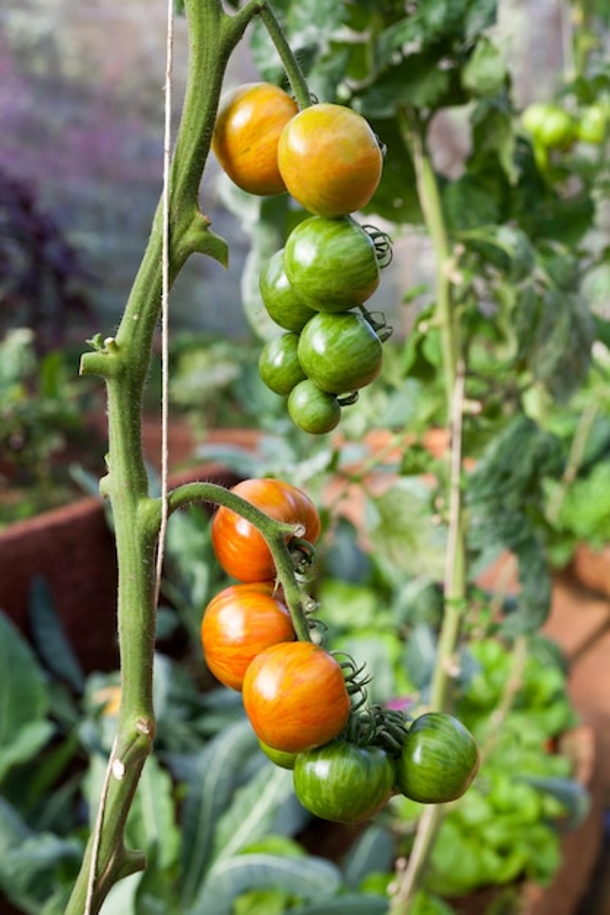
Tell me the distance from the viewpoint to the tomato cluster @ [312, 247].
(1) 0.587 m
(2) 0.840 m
(1)
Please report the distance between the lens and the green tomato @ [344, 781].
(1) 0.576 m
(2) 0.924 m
(1)
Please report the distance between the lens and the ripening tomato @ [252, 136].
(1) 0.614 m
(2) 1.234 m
(1)
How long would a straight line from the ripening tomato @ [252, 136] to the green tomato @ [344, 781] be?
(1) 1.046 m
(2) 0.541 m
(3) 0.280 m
(3)
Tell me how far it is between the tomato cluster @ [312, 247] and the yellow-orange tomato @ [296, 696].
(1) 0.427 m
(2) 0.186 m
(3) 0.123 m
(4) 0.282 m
(2)
